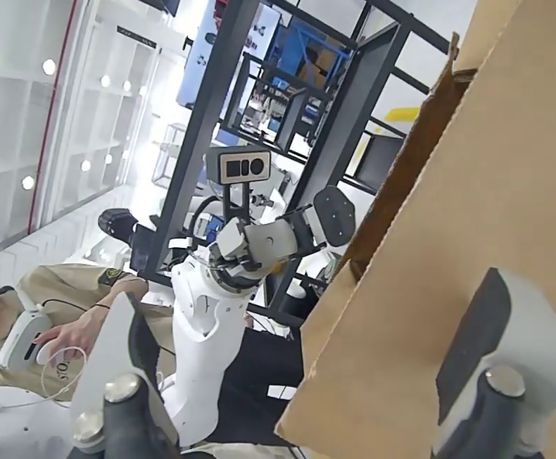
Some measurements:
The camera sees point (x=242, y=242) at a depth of 13 inches.
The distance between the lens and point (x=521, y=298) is 3 inches.
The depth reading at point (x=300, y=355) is 41 inches.
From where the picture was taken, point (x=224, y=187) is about 15 inches away.
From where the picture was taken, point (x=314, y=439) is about 6 inches away.
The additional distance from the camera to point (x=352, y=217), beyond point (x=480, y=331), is 10 inches.
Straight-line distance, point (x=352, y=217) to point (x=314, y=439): 8 inches.
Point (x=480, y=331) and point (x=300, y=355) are 41 inches apart.
